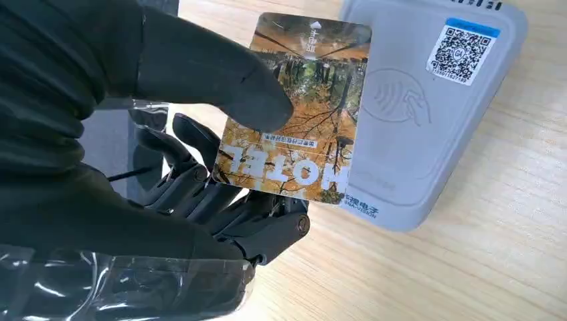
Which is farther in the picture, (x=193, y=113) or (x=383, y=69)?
(x=193, y=113)

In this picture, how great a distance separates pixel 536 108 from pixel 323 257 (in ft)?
0.508

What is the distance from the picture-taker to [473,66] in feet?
0.439

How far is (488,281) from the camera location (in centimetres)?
16.3

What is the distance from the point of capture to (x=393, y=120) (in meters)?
0.157

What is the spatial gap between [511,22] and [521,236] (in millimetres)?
108

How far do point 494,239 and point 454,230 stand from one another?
0.019m

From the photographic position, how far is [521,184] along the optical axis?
147 millimetres

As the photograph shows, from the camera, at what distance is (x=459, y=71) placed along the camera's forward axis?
0.137 m

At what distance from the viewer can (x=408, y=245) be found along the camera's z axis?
183mm

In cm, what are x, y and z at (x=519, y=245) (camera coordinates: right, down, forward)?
(12.6, 4.6, 15.3)

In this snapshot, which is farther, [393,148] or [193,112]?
[193,112]

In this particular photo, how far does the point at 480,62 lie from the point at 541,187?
0.071 meters

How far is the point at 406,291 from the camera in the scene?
19.0cm

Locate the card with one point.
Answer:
(297, 113)

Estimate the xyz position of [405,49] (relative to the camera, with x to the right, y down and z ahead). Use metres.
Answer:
(0.062, -0.056, 0.146)

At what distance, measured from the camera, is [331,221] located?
0.674ft
